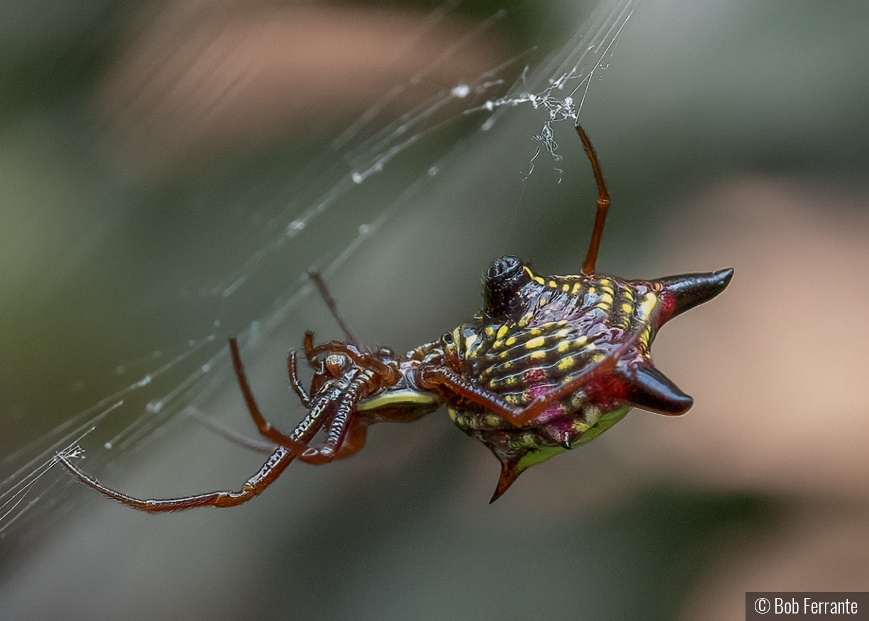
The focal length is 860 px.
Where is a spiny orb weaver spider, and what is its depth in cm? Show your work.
Pixel: (485, 371)
Opposite edges: (84, 480), (730, 277)
Span in the image = √((730 - 84)² + (480 - 277)²) = 677 px
Actual span ≈ 1.5 cm
Distance from the camera = focal length × actual span / span in the image = 860 × 1.5 / 677 = 1.9 cm
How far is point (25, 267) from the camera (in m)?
0.03
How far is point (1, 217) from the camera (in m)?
0.03
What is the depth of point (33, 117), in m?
0.03
